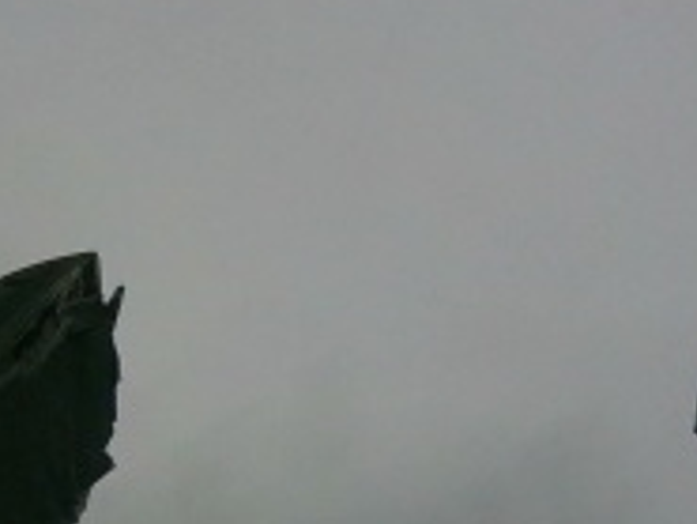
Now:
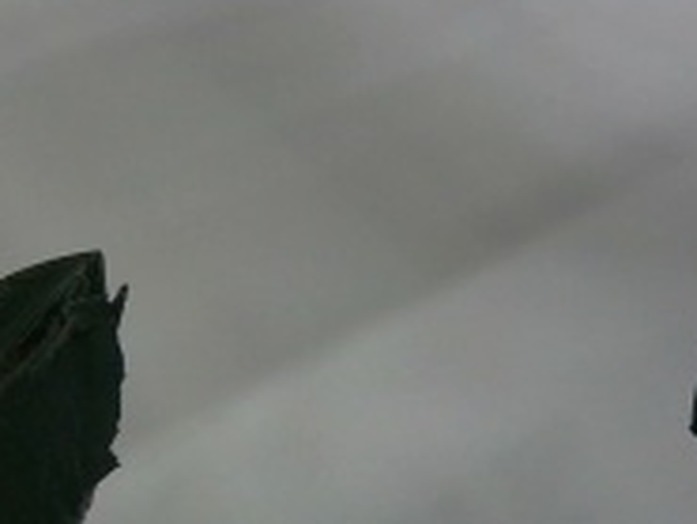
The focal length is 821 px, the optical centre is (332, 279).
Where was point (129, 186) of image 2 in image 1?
[119, 184]
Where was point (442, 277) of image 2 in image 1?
[433, 259]
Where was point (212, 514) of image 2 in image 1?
[204, 508]
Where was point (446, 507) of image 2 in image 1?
[438, 491]
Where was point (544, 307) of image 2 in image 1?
[537, 285]
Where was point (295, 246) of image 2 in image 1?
[285, 236]
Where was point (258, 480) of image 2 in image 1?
[248, 472]
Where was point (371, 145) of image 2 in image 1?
[360, 129]
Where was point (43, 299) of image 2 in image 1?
on the gripper
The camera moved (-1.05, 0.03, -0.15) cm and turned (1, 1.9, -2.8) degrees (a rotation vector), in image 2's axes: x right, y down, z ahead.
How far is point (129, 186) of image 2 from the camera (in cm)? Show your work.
In image 1: (119, 184)
Lens distortion: small
With the camera's turn undone = (119, 184) rotated by (-1, -1.9, 2.8) degrees = (95, 187)
Shift in x = 95 - 129 = -34 px
Pixels from centre = 95 - 332 = -237 px
Depth = (focal length * move right - pixels from centre * move ahead) / shift = (821 * (-1.05) - (-237) * (-0.15)) / (-34) = (-862.05 - 35.55) / (-34) = -897.6 / (-34) = 26.4 cm
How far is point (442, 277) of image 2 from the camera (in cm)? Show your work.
In image 1: (433, 259)
Lens distortion: small
With the camera's turn undone = (433, 259) rotated by (-1, -1.9, 2.8) degrees = (406, 278)
Shift in x = 406 - 442 = -36 px
Pixels from centre = 406 - 332 = 74 px
Depth = (focal length * move right - pixels from centre * move ahead) / shift = (821 * (-1.05) - 74 * (-0.15)) / (-36) = (-862.05 - (-11.1)) / (-36) = -850.95 / (-36) = 23.6 cm
